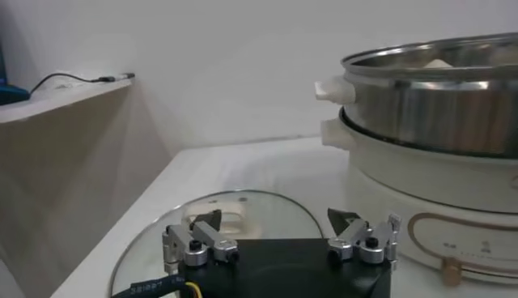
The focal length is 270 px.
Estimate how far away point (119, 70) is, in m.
0.68
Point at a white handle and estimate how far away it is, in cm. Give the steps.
Pixel: (335, 91)
Edge pixels: (315, 90), (354, 90)
Size in pixels = 354 - 315 = 39 px
Real size: about 4.7 cm
Depth = focal length * real size / size in pixels = 270 * 4.7 / 39 = 32.5 cm
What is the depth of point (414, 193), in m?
0.27
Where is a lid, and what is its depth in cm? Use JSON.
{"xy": [261, 214], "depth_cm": 41.9}
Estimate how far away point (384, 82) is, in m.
0.25
